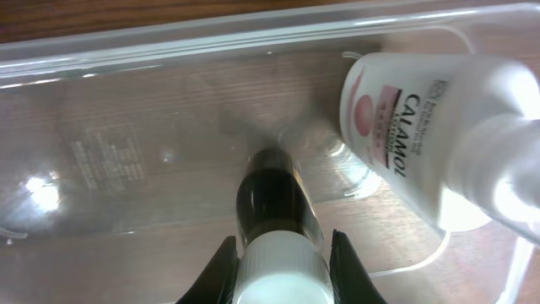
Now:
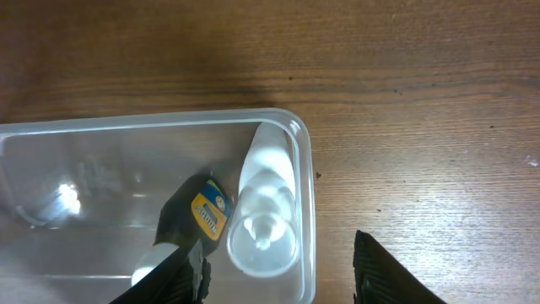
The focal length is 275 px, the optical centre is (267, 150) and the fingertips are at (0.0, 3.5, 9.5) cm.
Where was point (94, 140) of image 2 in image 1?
[97, 102]
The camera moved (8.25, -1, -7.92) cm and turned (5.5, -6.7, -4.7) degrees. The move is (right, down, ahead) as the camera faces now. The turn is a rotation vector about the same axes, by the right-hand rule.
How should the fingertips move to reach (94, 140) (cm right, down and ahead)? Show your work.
Same point in image 1: (97, 102)
Lens distortion: small
Corrected for the turn = (97, 102) rotated by (-5.5, 6.7, 4.7) degrees = (144, 119)
Shift in x = 144 - 94 = 50 px
Pixels from centre = 144 - 267 = -123 px
Depth = (focal length × move right - pixels from centre × move ahead) / shift = (275 × 8.25 - (-123) × (-7.92)) / 50 = (2268.75 - 974.16) / 50 = 1294.59 / 50 = 25.9 cm
Right of the camera ≈ -16.4 cm
Down from the camera ≈ -1.0 cm
From the fingertips = (right, down, depth) - fingertips = (-16.4, -1.0, 25.9) - (0.0, 3.5, 9.5) = (-16.4, -4.5, 16.4) cm
Between the fingers? no
